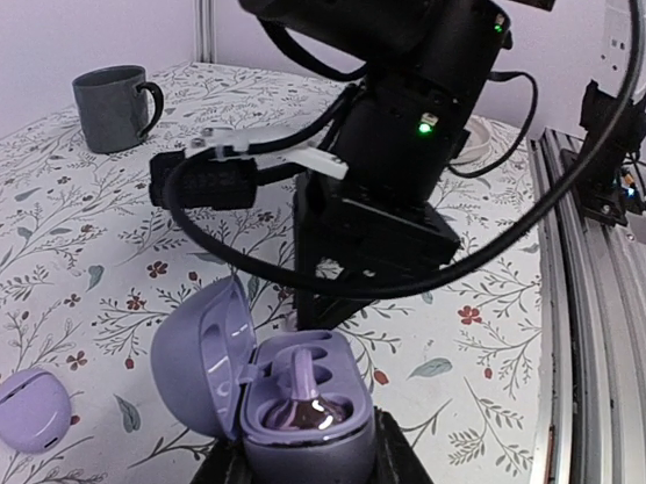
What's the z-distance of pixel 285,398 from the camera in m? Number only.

0.072

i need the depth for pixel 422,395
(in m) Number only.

0.213

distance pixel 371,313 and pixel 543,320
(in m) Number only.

0.136

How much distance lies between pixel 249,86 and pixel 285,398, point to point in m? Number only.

0.654

